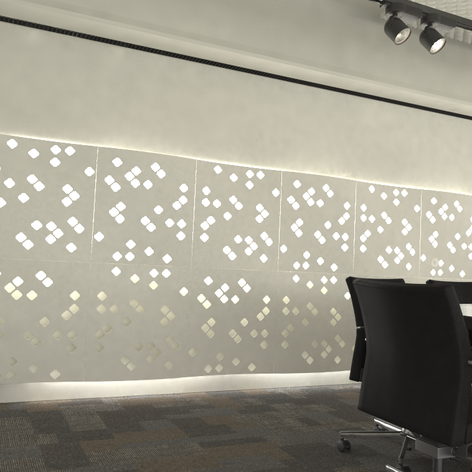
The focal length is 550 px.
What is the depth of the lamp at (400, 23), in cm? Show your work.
Edges: (416, 8), (395, 43)
Physical span ~ 19.9 cm
Apparent span = sqrt((416 - 395)**2 + (43 - 8)**2) = 41 px
Distance = focal length * physical span / apparent span = 550 * 19.9 / 41 = 267.0 cm
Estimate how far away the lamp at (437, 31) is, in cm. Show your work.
Edges: (433, 13), (433, 54)
Physical span ~ 20.4 cm
Apparent span = 54 - 13 = 41 px
Distance = focal length * physical span / apparent span = 550 * 20.4 / 41 = 273.7 cm
